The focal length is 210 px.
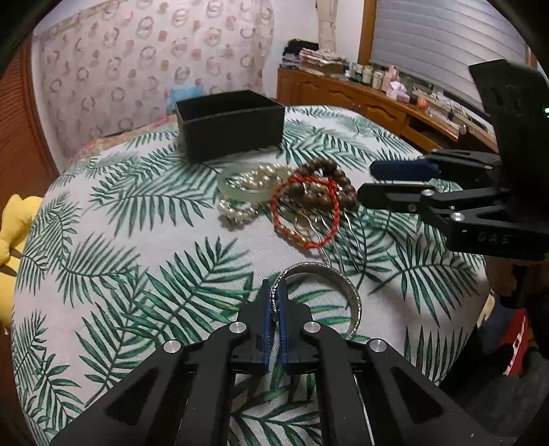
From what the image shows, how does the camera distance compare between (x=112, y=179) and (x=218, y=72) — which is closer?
(x=112, y=179)

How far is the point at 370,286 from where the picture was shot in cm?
14.4

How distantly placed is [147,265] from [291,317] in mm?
122

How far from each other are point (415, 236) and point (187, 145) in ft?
0.866

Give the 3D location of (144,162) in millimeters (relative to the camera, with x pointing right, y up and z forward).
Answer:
(-181, 100, 242)

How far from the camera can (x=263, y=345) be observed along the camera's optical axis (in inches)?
2.88

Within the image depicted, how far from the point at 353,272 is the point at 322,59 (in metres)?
1.831

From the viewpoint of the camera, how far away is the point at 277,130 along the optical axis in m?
0.253

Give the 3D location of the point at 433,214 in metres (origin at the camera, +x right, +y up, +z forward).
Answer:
(0.086, 0.010, 0.090)

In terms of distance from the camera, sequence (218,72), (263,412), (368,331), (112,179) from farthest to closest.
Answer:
1. (218,72)
2. (112,179)
3. (368,331)
4. (263,412)

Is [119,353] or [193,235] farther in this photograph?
[193,235]

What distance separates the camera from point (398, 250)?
0.167 meters

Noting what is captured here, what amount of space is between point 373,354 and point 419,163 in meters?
0.146

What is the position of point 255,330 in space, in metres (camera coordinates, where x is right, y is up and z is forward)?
(-0.008, -0.040, 0.081)

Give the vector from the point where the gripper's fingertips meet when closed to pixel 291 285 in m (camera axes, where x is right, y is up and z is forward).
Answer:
(0.012, -0.001, 0.013)

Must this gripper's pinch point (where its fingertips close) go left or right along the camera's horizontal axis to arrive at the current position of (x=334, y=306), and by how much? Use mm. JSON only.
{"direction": "right", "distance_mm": 41}

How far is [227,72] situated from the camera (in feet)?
5.158

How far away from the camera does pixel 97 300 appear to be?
11.7cm

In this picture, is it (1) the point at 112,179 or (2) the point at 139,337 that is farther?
(1) the point at 112,179

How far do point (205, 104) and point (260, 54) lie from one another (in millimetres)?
2021

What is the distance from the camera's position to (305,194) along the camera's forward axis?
0.171 m

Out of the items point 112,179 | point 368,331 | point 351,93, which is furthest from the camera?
point 351,93

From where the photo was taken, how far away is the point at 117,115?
1313mm

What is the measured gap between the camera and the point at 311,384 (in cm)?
10.0

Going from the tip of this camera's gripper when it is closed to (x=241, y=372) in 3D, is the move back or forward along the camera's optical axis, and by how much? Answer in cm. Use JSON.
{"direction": "back", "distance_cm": 6.3}

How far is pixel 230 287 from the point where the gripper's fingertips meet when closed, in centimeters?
3.1

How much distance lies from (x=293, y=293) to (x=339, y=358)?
8.0cm
